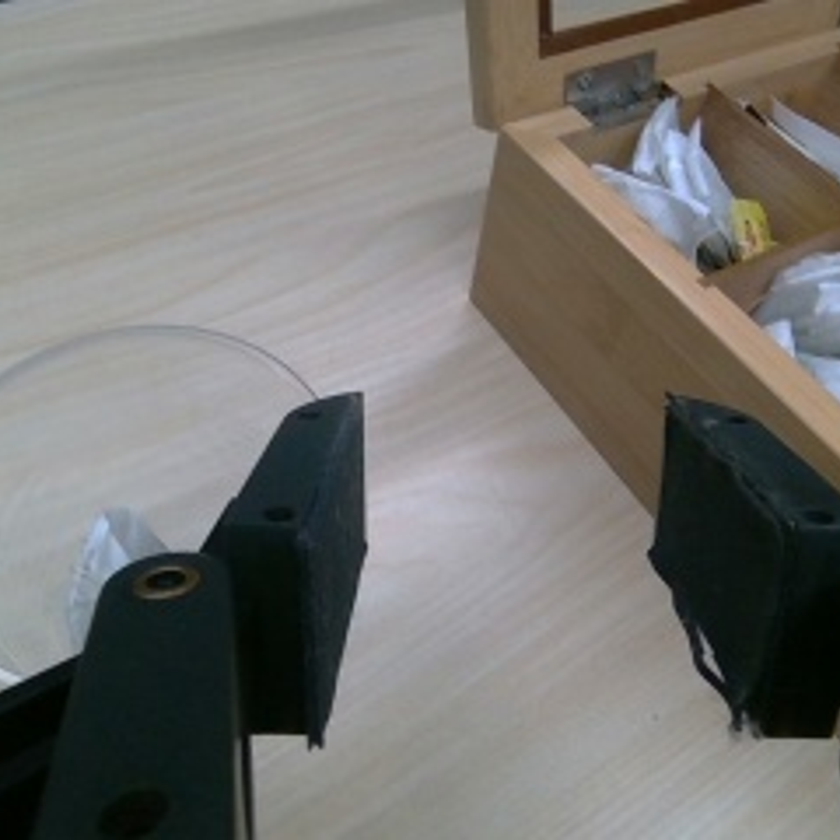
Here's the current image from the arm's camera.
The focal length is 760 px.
Question: Please provide the camera-relative position of the hinge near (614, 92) as an (x, y, z) triple in cm, using the convention x right, y down, z forward.
Answer: 5.3, -10.8, 24.8

